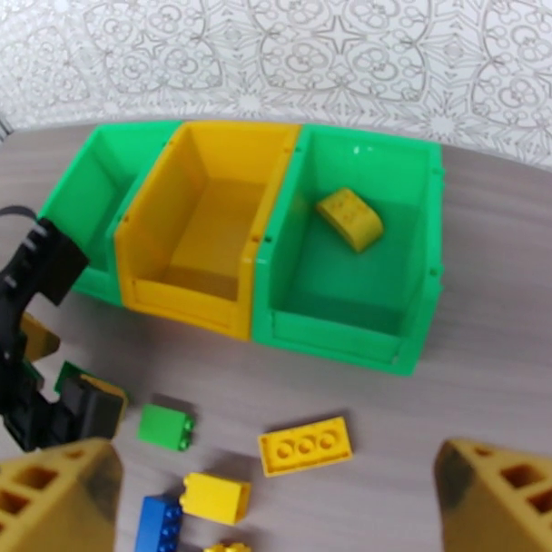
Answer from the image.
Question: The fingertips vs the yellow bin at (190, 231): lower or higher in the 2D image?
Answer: In the 2D image, the fingertips appear lower than the yellow bin at (190, 231).

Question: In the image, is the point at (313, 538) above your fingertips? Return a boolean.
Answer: False.

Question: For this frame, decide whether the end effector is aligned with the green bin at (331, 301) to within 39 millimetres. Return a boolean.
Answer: false

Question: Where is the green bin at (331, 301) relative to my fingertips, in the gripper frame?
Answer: The hand-frame displacement from the fingertips to the green bin at (331, 301) is 39 millimetres to the right, 77 millimetres down and 213 millimetres forward.

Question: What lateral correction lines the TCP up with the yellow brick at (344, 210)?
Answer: Estimate: 53 millimetres to the right.

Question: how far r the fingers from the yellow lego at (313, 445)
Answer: Close to 179 millimetres.

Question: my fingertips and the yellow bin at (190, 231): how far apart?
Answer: Approximately 308 millimetres.

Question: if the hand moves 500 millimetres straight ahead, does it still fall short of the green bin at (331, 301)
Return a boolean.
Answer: false

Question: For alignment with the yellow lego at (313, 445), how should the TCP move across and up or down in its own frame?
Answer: It's 20 millimetres to the right and 137 millimetres down in the gripper's frame.

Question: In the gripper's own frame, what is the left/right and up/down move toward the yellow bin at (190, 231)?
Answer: Aligning the claw with the yellow bin at (190, 231) in gripper coordinates takes 93 millimetres to the left and 43 millimetres down.

